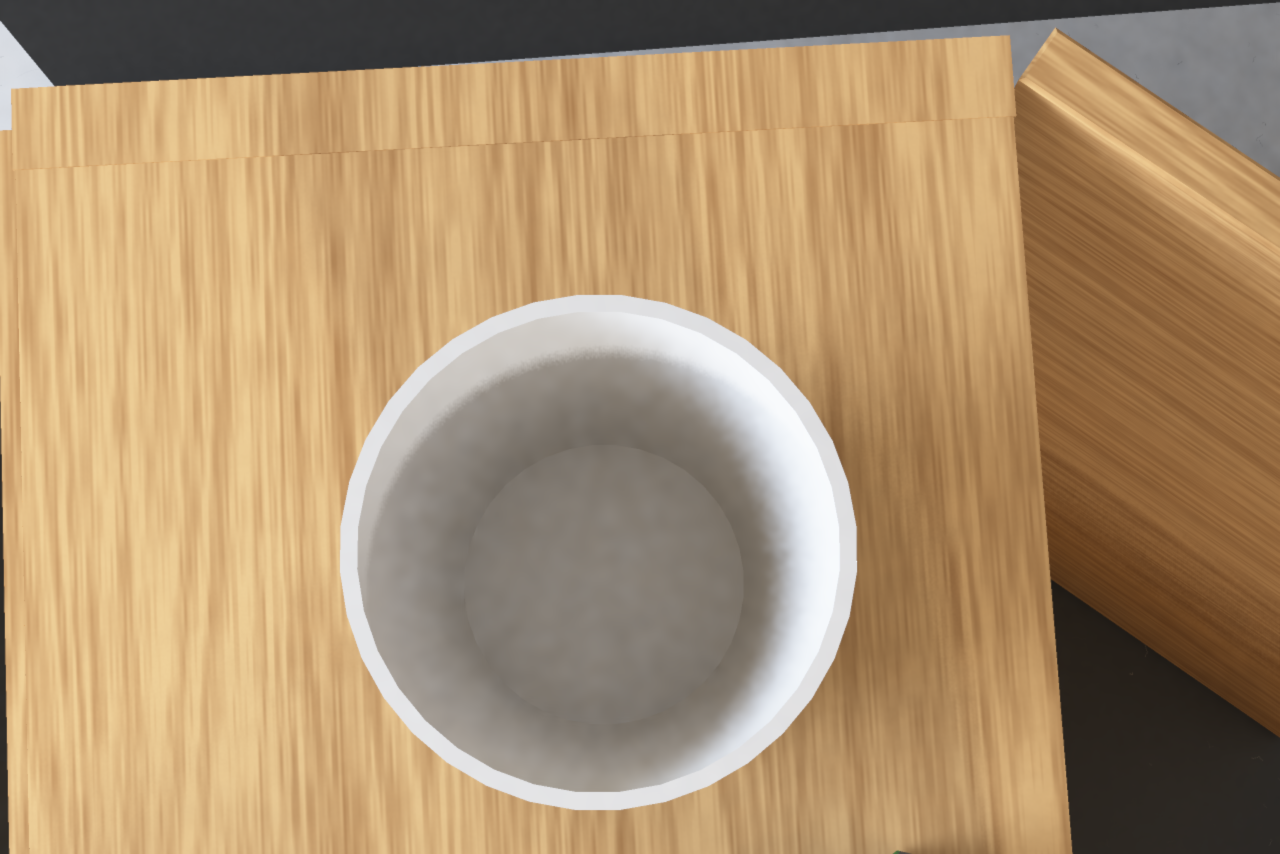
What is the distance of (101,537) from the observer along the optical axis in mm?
508

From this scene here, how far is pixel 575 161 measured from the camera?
51.9 cm

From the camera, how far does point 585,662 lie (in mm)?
500

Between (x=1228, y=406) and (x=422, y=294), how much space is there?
0.232 meters

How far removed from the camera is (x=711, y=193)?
0.518 metres

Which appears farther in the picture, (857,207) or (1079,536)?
(1079,536)

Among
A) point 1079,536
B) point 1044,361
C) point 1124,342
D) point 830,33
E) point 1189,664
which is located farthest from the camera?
point 830,33

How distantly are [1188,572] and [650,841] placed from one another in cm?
39.0

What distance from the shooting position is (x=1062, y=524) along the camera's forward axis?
903mm

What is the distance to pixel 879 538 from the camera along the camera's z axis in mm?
508

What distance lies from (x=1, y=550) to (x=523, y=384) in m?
0.609

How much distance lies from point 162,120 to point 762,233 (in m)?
0.127

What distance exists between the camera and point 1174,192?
0.523m

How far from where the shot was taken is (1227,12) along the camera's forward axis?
1.749m

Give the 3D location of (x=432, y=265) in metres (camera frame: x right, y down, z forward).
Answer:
(-0.043, -0.033, 0.516)

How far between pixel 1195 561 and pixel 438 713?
44.1 centimetres

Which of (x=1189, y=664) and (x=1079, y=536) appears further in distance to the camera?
(x=1189, y=664)

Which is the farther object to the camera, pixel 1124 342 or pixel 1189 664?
pixel 1189 664

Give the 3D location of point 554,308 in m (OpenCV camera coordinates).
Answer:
(-0.015, -0.021, 0.435)

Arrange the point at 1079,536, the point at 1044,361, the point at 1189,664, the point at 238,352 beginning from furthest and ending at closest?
1. the point at 1189,664
2. the point at 1079,536
3. the point at 1044,361
4. the point at 238,352

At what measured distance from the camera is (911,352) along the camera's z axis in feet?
1.684

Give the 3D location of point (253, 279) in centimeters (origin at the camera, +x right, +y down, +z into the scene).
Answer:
(-8.0, -3.1, 51.5)

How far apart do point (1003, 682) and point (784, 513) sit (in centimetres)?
7.1
